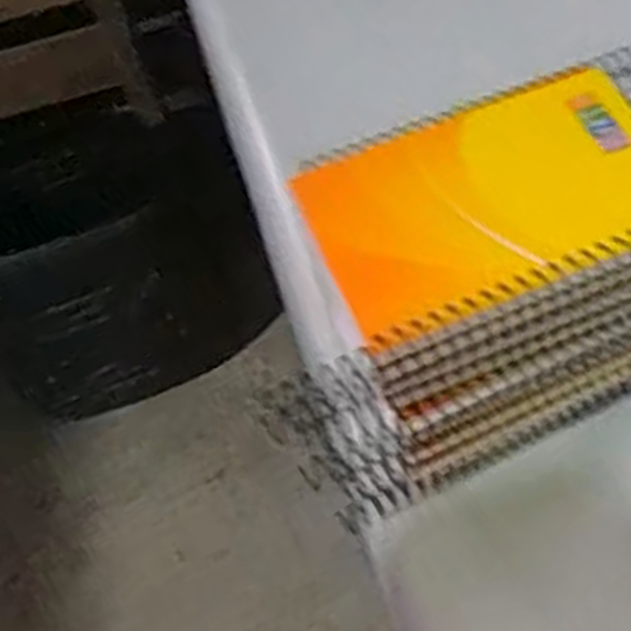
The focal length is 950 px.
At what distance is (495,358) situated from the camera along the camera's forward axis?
13.22 inches

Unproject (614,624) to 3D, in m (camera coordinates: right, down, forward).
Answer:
(0.120, 0.123, 0.385)

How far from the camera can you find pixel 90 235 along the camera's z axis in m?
1.142

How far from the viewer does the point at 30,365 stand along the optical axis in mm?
1226

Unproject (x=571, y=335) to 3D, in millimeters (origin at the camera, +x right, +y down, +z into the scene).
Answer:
(93, 7, 341)

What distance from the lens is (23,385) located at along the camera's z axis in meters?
1.241

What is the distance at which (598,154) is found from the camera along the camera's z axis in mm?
338

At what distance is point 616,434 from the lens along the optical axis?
40.5cm

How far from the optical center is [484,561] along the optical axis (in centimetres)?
39.2

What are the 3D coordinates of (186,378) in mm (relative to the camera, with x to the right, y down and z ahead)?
(-164, 79, 1334)

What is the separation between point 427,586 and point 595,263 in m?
0.154

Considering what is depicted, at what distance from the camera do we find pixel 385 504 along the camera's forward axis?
1.340 feet

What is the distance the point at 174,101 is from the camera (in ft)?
4.553

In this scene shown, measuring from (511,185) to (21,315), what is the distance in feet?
3.090

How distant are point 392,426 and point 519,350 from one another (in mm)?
54
